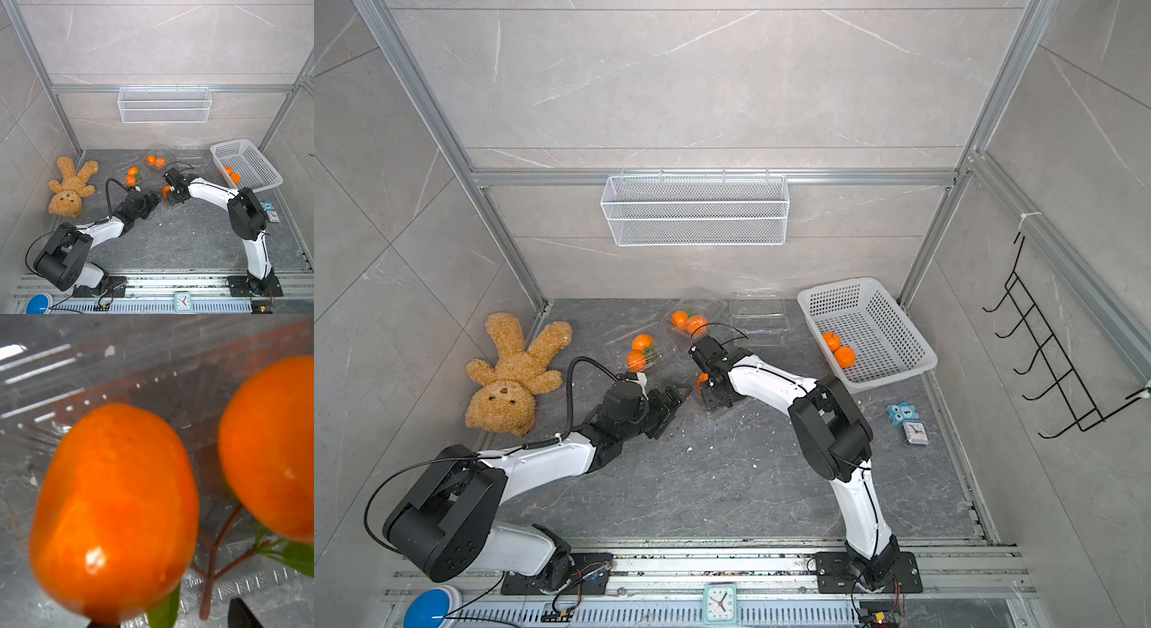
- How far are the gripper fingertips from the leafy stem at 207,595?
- About 3.6 centimeters.
